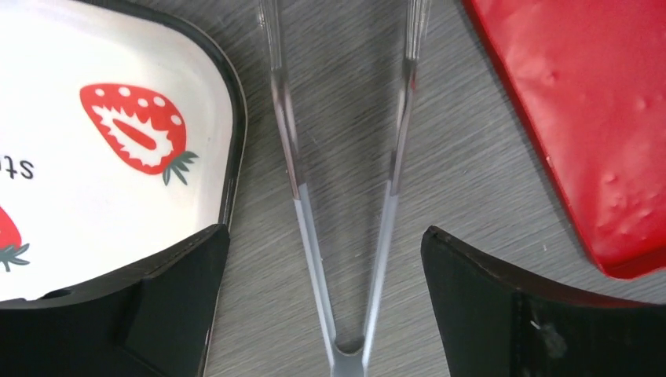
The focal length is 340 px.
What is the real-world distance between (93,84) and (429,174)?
18.2 centimetres

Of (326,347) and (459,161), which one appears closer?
(459,161)

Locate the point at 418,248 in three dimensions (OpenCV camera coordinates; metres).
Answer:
(0.052, 0.032, 0.196)

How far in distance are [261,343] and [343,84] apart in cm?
17.7

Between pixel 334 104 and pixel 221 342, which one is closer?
pixel 334 104

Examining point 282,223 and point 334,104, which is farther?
point 282,223

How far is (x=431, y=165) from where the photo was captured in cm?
17.8

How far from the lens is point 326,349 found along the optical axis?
0.228 m

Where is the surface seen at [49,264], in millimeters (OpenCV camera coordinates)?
(-183, 47, 220)

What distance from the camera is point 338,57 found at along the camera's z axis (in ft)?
0.539

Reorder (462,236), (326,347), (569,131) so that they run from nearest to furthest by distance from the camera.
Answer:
(569,131), (462,236), (326,347)

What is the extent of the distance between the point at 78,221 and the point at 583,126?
285 millimetres

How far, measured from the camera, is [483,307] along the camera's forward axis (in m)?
0.091

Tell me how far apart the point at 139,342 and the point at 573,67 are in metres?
0.199

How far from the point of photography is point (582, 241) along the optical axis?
0.602ft

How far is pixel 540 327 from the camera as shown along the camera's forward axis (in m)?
0.067

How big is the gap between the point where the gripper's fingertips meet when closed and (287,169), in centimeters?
5.2

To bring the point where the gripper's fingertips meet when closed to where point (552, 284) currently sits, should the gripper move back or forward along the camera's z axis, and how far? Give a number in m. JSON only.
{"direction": "back", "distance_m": 0.065}

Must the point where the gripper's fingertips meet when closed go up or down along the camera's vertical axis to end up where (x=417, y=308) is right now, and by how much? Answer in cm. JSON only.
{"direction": "down", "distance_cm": 5.3}

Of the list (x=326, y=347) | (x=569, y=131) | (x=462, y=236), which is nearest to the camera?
(x=569, y=131)

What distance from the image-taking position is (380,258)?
20.0 centimetres

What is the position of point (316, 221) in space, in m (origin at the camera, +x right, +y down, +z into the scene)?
(-0.007, 0.017, 0.196)

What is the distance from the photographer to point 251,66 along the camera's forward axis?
169 millimetres

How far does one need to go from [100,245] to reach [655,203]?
1.032 feet

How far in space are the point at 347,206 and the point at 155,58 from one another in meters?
0.123

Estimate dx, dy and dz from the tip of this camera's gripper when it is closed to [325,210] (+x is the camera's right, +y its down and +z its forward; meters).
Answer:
(0.001, -0.008, 0.043)

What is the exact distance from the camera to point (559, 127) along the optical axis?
165 millimetres
